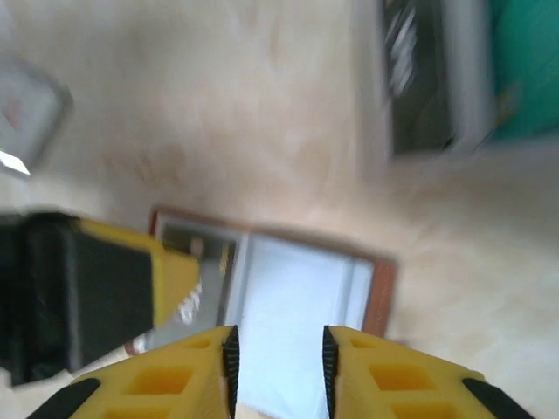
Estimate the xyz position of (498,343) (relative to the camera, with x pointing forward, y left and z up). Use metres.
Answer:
(0.156, -0.100, -0.060)

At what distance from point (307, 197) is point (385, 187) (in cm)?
4.2

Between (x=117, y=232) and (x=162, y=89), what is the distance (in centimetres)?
11.3

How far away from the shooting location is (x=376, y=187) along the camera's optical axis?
177mm

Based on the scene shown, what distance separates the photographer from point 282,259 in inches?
7.49

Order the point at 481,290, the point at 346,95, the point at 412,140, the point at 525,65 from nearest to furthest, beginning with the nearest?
the point at 525,65 → the point at 412,140 → the point at 481,290 → the point at 346,95

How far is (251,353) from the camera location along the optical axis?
0.20 m

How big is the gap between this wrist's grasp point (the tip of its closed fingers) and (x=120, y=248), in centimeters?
8.7

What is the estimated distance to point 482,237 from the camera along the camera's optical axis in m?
0.16

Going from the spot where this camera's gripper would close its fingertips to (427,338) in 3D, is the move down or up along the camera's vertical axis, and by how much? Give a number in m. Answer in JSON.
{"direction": "down", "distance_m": 0.026}

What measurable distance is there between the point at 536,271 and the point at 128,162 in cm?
24.9

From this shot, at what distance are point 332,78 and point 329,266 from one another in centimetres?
10.2

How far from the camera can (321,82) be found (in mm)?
189

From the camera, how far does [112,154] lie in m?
0.25

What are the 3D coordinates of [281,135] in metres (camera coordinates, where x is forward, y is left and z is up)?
(0.198, -0.001, 0.045)

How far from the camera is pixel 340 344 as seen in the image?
3.03 inches

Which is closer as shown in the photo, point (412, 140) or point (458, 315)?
point (412, 140)

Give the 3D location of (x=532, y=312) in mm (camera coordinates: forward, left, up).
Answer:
(151, -112, -44)

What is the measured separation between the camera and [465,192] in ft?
0.53

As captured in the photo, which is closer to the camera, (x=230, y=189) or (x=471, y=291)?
(x=471, y=291)

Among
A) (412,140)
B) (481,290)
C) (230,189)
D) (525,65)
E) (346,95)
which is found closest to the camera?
(525,65)

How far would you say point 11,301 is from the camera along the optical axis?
0.426 feet

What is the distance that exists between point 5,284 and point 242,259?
4.32 inches

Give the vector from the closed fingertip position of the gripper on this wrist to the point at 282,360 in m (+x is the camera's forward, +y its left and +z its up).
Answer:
(0.097, -0.001, -0.046)

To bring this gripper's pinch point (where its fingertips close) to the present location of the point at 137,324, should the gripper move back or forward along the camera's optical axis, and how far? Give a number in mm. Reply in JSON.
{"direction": "forward", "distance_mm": 57}

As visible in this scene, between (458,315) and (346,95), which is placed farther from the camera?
(346,95)
